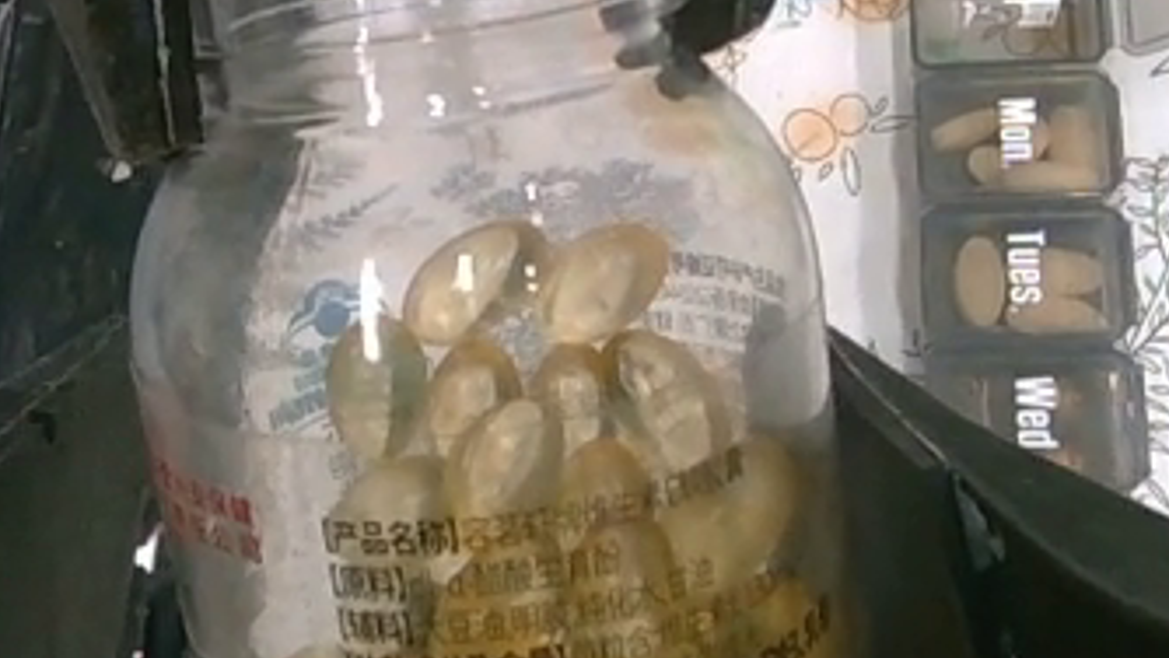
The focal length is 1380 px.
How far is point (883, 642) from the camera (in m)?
0.109
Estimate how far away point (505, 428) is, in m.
0.088
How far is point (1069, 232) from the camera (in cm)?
27.0
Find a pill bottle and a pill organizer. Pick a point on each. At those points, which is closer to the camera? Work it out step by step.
Pill bottle: at (484, 383), depth ≈ 8.8 cm
Pill organizer: at (1027, 295), depth ≈ 26.9 cm
Depths: 8.8 < 26.9
Answer: pill bottle
